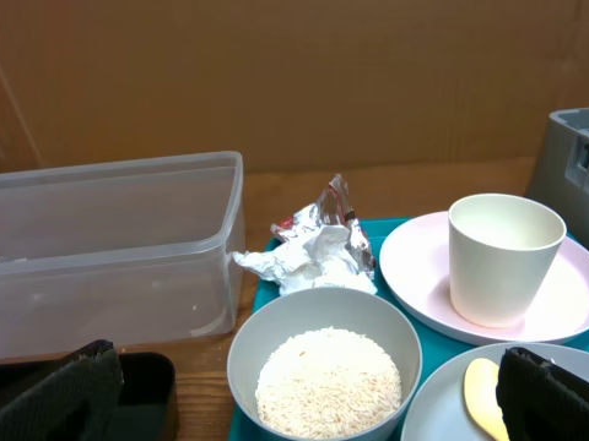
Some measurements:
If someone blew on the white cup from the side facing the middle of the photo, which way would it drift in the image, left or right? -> Right
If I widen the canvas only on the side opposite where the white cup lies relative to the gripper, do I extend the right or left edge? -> Left
